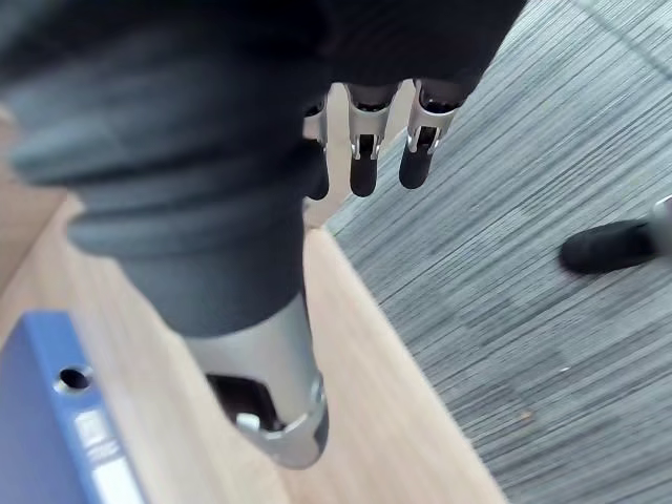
1. How far is it from the surface at <259, 438> over to the surface at <309, 216>?
0.603 m.
2. Tell me the distance from the camera to the surface at <462, 108>.
0.580 m.
3. For this image, is the camera closer to the surface at <259, 438> or not, when compared with the surface at <519, 171>?
Yes.
4. The surface at <250, 194> — depth?
0.057 m.
